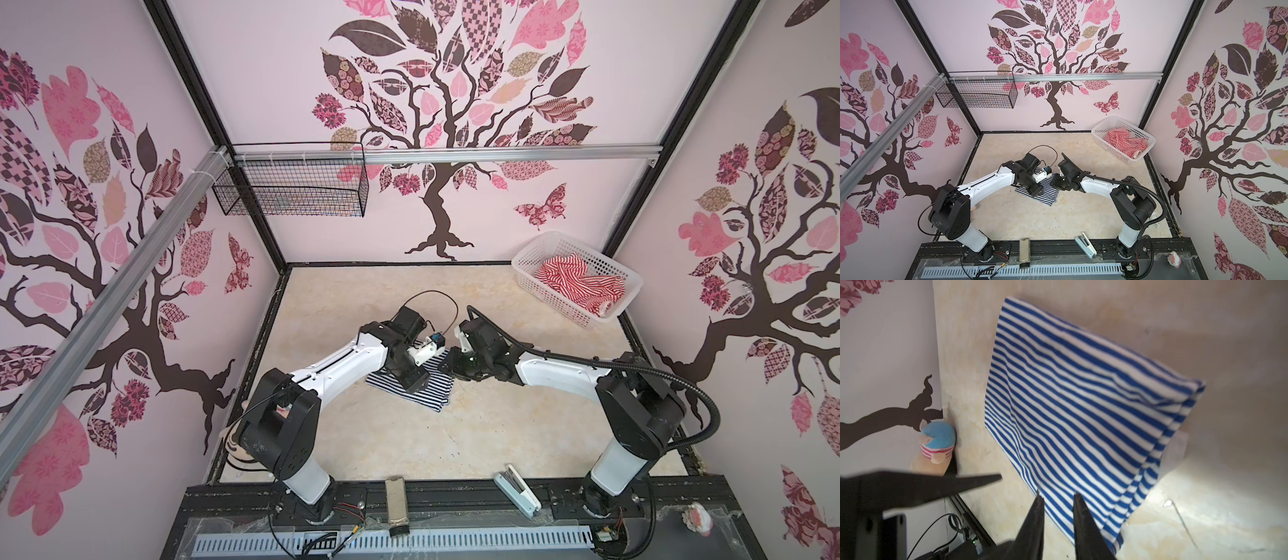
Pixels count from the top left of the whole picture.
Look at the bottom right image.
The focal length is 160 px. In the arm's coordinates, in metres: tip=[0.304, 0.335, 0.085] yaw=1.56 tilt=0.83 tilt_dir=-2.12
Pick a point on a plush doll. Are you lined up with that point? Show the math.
Plush doll: at (938, 441)
Where the gripper would land if lowered straight down: (1100, 471)
Error right in the image ~ -0.398 m
Error up in the image ~ -0.034 m (measured in the arm's xy plane; from this camera angle, the point appears above the landing spot)
Image right, in the arm's axes = (cos(yaw), sin(yaw)) = (cos(1.56), sin(1.56)) = (0.011, 1.000)
Image up, in the arm's axes = (-sin(yaw), cos(yaw)) = (-1.000, 0.011)
Move = error right * image right + error up * image up = -0.398 * (0.011, 1.000) + (-0.034) * (-1.000, 0.011) = (0.030, -0.398) m
Goal = tip + move = (0.304, 0.335) + (0.030, -0.398) = (0.334, -0.063) m
Distance to move = sqrt(0.030**2 + (-0.398)**2) = 0.399 m
Lined up (within 0.02 m)? 0.399 >= 0.02, so no
